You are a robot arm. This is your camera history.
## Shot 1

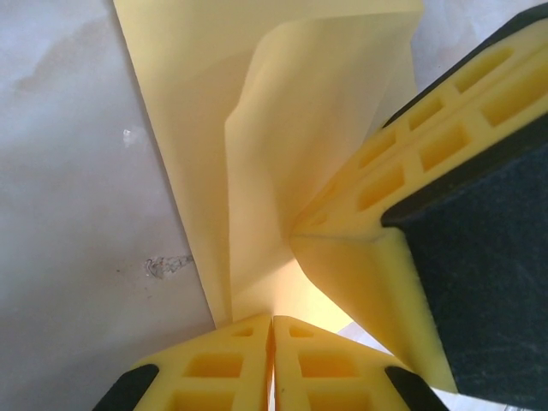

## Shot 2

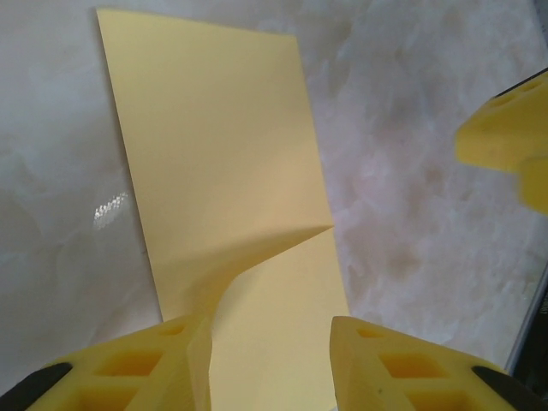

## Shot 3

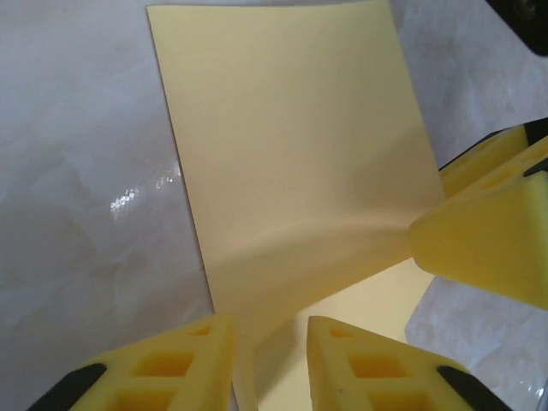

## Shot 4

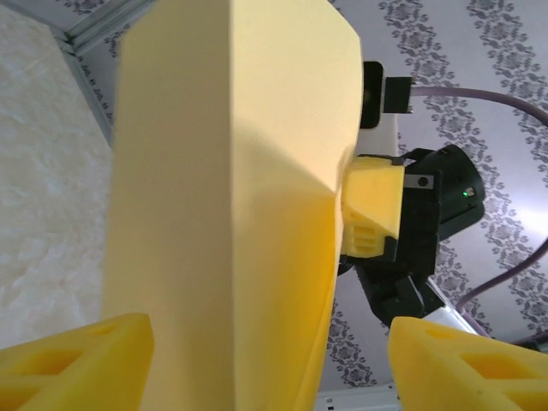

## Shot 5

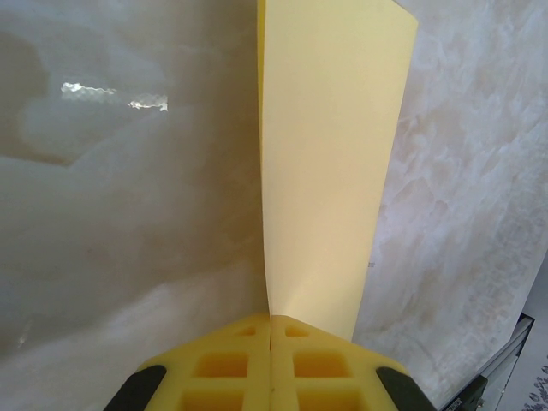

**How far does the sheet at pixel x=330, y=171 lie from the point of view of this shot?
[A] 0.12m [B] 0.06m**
[A]

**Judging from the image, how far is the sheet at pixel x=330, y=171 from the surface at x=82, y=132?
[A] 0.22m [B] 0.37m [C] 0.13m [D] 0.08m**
[D]

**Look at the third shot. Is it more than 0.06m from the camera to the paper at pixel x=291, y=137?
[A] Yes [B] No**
[A]

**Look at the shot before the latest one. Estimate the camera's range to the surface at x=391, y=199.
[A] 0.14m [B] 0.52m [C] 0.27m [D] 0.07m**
[A]

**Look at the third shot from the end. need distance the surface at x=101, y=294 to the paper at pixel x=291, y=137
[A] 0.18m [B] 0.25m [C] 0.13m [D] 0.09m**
[D]

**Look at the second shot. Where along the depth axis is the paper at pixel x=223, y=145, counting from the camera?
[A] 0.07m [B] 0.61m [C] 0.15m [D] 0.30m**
[C]

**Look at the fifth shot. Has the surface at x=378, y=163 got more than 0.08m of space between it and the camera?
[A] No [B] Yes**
[B]

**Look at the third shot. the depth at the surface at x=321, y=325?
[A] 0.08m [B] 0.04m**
[A]

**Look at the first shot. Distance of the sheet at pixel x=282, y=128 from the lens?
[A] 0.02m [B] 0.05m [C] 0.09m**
[C]

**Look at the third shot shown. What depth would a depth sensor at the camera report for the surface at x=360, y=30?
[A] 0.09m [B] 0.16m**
[B]

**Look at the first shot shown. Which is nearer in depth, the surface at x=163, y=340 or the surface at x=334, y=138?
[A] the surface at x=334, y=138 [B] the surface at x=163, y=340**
[B]

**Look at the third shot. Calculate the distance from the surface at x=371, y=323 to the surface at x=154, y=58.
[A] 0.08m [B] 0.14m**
[B]

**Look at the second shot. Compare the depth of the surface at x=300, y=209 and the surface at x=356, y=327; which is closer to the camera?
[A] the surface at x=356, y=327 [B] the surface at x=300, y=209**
[A]

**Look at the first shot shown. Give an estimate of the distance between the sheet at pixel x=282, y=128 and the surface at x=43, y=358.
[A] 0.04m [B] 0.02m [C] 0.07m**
[C]

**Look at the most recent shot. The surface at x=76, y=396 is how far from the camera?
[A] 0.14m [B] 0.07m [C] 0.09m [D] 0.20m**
[C]

